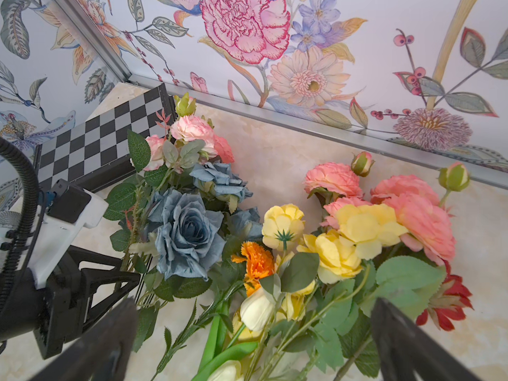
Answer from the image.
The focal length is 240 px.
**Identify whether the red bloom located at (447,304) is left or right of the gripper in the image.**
right

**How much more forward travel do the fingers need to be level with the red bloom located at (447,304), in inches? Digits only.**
4.0

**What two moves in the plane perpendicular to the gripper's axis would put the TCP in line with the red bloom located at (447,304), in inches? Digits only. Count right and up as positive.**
(7.7, -5.0)

